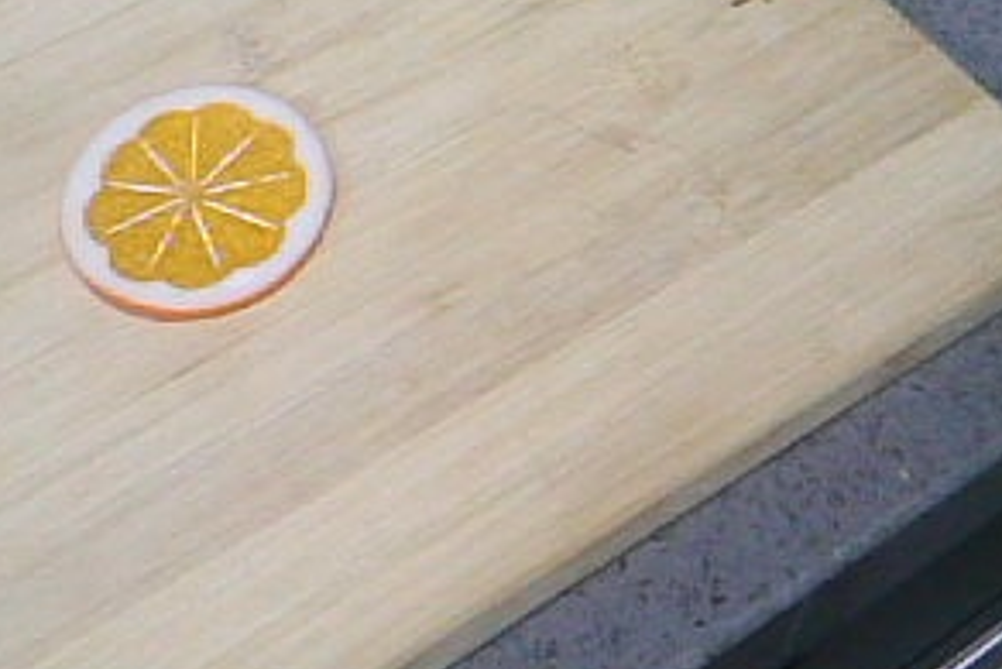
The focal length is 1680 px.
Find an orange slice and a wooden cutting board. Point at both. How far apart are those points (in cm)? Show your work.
Orange slice: at (204, 190), depth: about 35.6 cm
Wooden cutting board: at (667, 190), depth: about 35.5 cm
Offset in the image plane: about 9.8 cm
Depth offset = 35.6 - 35.5 = 0.1 cm
Distance = sqrt(offset in the image plane^2 + depth offset^2) = sqrt(9.8^2 + 0.1^2) = 9.8 cm
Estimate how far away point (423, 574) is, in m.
0.305
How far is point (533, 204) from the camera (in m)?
0.355
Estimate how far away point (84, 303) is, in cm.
34.3
